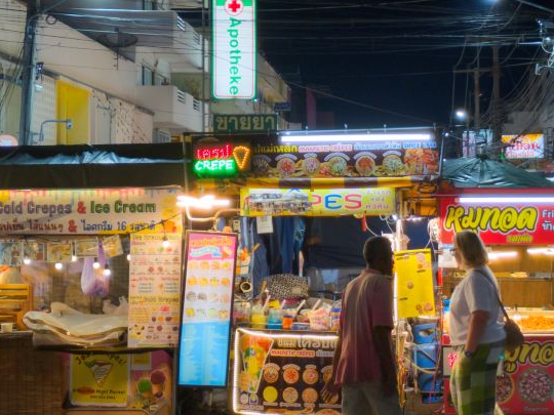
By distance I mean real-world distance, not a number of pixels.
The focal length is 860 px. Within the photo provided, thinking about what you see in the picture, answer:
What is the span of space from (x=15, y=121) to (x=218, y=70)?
217 inches

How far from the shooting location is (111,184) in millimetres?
8858

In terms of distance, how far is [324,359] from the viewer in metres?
8.14

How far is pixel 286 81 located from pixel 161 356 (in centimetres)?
5928

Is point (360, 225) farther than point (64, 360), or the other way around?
point (360, 225)

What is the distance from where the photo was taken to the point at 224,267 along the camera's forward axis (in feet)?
27.8

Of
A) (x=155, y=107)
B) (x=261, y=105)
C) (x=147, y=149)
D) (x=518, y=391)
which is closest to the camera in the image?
(x=518, y=391)

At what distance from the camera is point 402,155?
27.3ft

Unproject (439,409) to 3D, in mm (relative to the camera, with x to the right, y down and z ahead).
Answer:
(1588, 1972, 8379)

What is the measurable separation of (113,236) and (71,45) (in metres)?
17.5

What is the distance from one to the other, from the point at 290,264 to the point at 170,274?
2.66 metres

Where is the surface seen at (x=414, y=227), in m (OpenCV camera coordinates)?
(1.86, 0.28, 11.52)

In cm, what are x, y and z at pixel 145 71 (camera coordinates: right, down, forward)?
(-503, -521, 3277)

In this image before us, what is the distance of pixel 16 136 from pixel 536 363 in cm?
1799

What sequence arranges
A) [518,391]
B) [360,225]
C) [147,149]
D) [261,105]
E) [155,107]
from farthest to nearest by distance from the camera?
1. [261,105]
2. [155,107]
3. [360,225]
4. [147,149]
5. [518,391]

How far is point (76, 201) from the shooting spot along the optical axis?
903cm

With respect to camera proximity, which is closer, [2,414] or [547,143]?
[2,414]

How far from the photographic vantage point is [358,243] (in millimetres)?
11450

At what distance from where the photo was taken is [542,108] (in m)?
35.6

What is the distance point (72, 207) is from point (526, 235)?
4636mm

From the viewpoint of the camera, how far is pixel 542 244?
27.0 ft

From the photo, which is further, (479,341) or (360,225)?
(360,225)

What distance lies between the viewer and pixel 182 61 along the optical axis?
34.8 meters
